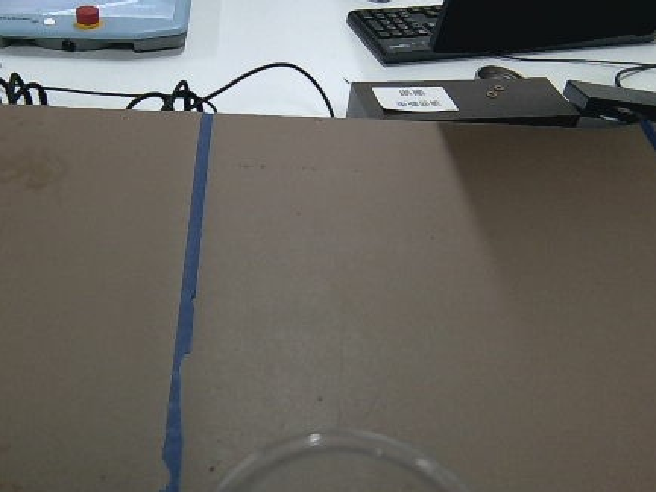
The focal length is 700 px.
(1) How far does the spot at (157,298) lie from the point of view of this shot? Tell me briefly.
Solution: Looking through the camera, the spot at (157,298) is about 0.443 meters away.
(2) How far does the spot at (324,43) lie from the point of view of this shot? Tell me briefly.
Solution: Looking through the camera, the spot at (324,43) is about 0.954 meters away.
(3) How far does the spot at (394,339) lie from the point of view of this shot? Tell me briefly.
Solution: Looking through the camera, the spot at (394,339) is about 0.443 meters away.
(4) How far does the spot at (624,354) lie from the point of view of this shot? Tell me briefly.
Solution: Looking through the camera, the spot at (624,354) is about 0.459 meters away.
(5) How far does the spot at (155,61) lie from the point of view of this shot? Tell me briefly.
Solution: Looking through the camera, the spot at (155,61) is about 0.867 meters away.
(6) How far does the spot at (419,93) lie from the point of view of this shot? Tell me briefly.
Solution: Looking through the camera, the spot at (419,93) is about 0.743 meters away.
